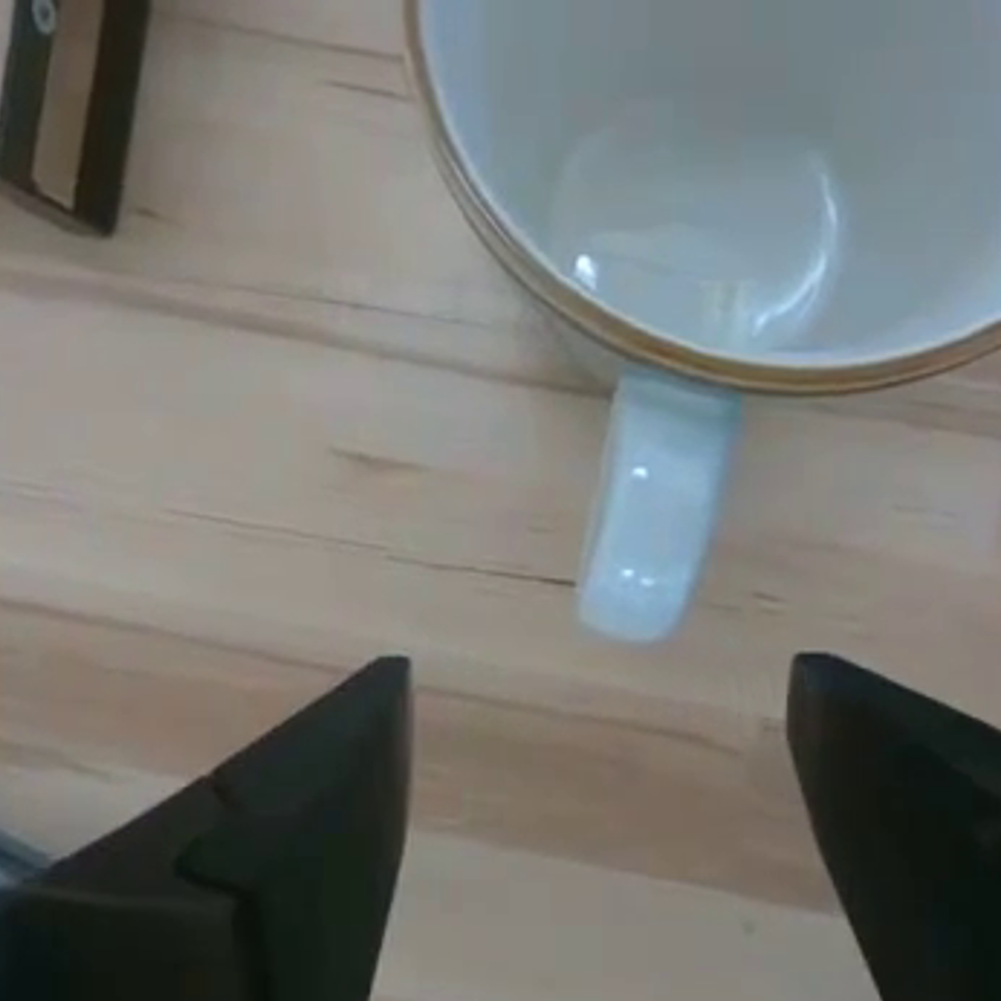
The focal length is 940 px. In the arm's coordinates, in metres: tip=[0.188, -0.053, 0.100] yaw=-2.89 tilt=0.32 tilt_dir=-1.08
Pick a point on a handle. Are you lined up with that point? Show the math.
Handle: pixel (640, 536)
Where the gripper would land: (599, 648)
Gap right in the image ≈ 0.005 m
Gap up in the image ≈ 0.016 m
Image right, in the arm's axes = (cos(yaw), sin(yaw)) = (cos(-2.89), sin(-2.89)) = (-0.969, -0.249)
Image up, in the arm's axes = (-sin(yaw), cos(yaw)) = (0.249, -0.969)
Move = gap right × image right + gap up × image up = 0.005 × (-0.969, -0.249) + 0.016 × (0.249, -0.969) = (-0.001, -0.017) m
Goal = tip + move = (0.188, -0.053) + (-0.001, -0.017) = (0.187, -0.070) m
Length of the move = √((-0.001)² + (-0.017)²) = 0.017 m
Lined up (within 0.02 m)? 0.017 < 0.02, so yes
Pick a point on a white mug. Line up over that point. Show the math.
White mug: pixel (828, 175)
Where the gripper would land: (599, 648)
Gap right in the image ≈ 0.054 m
Gap up in the image ≈ 0.094 m
Image right, in the arm's axes = (cos(yaw), sin(yaw)) = (cos(-2.89), sin(-2.89)) = (-0.969, -0.249)
Image up, in the arm's axes = (-sin(yaw), cos(yaw)) = (0.249, -0.969)
Move = gap right × image right + gap up × image up = 0.054 × (-0.969, -0.249) + 0.094 × (0.249, -0.969) = (-0.029, -0.105) m
Goal = tip + move = (0.188, -0.053) + (-0.029, -0.105) = (0.159, -0.158) m
Length of the move = √((-0.029)² + (-0.105)²) = 0.109 m
Lined up before the move (within 0.02 m)? 0.109 ≥ 0.02, so no
